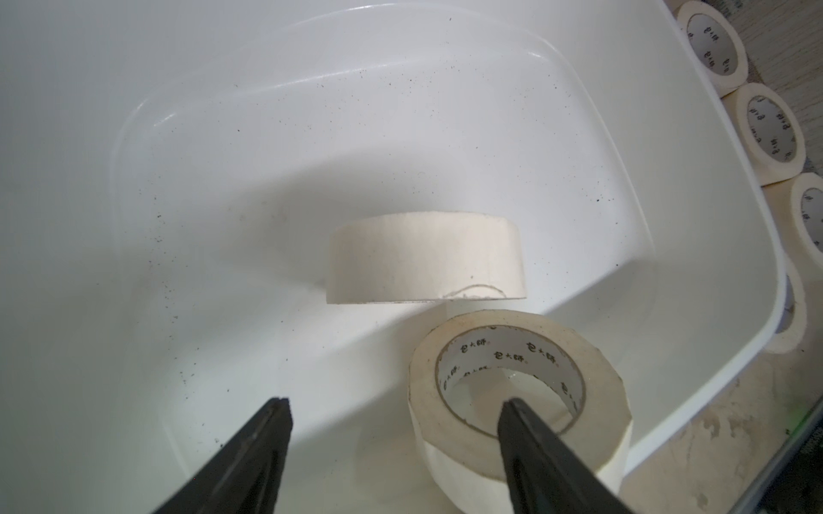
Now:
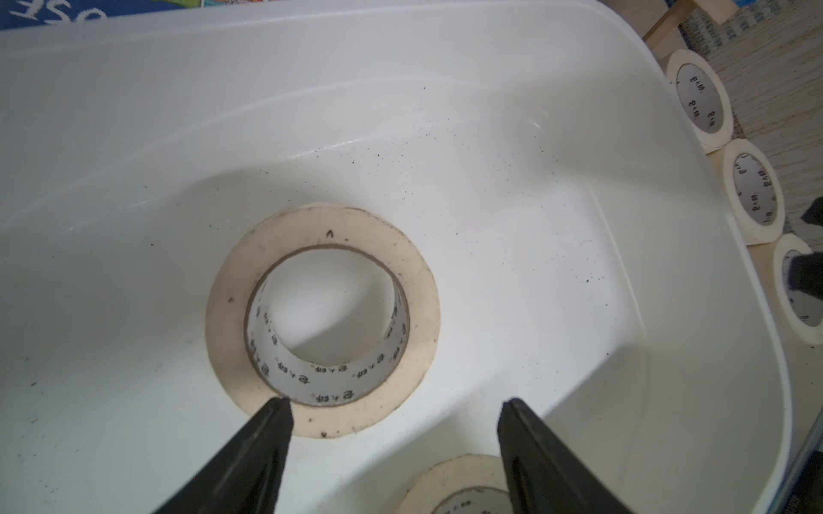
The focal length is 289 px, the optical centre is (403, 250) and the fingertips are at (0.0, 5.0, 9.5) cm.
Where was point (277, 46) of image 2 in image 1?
out of view
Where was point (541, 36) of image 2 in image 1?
out of view
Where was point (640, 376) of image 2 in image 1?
[648, 284]
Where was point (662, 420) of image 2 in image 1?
[665, 315]
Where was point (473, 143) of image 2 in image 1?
[492, 77]
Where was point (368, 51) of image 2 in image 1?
out of view
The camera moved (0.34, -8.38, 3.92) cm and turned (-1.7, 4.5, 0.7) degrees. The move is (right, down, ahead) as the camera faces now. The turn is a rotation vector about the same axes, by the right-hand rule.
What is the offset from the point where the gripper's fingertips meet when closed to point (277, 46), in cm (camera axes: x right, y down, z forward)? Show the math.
Match in image 1: out of view, so can't triangulate
Depth by eye: about 12.4 cm
Right of the camera: about -5.4 cm
Down from the camera: about -8.3 cm
From the fingertips = (right, down, depth) - fingertips = (-5.4, -8.3, 12.4) - (0.0, 5.0, 9.5) = (-5.4, -13.3, 2.9) cm
Is that point where the fingertips would close? no
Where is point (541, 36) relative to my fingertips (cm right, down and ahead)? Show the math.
Match in image 1: out of view, so can't triangulate
Depth by eye: about 18.1 cm
Right of the camera: about 8.7 cm
Down from the camera: about -12.6 cm
From the fingertips = (right, down, depth) - fingertips = (8.7, -12.6, 18.1) - (0.0, 5.0, 9.5) = (8.7, -17.6, 8.6) cm
Is that point where the fingertips would close? no
